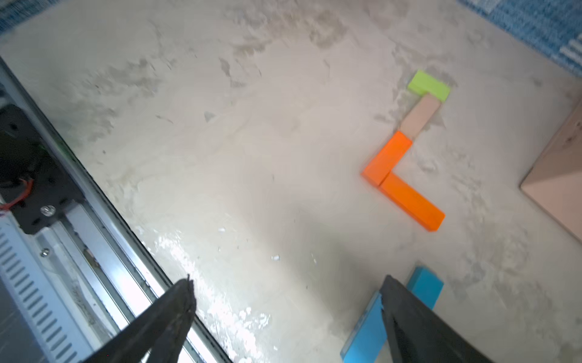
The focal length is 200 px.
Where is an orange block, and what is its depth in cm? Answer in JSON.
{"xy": [427, 214], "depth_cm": 28.1}
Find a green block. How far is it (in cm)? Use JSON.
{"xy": [423, 85], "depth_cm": 34.3}
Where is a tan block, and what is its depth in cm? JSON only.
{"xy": [427, 106], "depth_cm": 33.2}
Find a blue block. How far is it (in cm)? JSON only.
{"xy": [425, 285], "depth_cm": 25.3}
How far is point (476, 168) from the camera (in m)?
0.319
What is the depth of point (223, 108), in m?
0.331
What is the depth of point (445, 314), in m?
0.258
